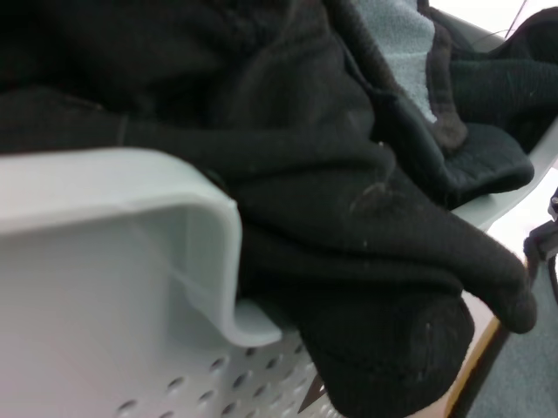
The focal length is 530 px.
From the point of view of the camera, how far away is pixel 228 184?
0.07 m

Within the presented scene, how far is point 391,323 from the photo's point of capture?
85 mm

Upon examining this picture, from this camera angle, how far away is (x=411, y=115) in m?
0.11

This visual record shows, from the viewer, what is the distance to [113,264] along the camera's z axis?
0.06 meters

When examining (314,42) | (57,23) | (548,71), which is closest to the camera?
(57,23)

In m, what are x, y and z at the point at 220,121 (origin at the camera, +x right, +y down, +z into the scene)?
(-0.008, -0.014, 0.080)

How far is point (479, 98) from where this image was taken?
213mm

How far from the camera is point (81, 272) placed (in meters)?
0.06

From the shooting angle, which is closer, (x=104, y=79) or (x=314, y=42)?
(x=104, y=79)

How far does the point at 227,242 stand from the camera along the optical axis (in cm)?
6.4

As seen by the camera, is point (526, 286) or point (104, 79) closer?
point (104, 79)

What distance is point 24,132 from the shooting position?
0.205ft

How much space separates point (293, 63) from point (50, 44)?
39mm

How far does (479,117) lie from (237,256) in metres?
0.17

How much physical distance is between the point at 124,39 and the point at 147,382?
5.3 centimetres

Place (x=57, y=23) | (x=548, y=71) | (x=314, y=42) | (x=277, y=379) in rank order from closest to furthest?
1. (x=57, y=23)
2. (x=314, y=42)
3. (x=277, y=379)
4. (x=548, y=71)

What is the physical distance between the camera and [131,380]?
0.268ft

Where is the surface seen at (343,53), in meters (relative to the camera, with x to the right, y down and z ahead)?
(0.015, -0.034, 0.113)

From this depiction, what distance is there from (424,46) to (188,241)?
21.9 cm

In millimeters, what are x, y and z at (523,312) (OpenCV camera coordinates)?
(50, 20, 107)

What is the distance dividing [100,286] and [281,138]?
29 millimetres

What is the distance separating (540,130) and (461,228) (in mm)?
153

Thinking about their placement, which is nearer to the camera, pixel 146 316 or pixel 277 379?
pixel 146 316
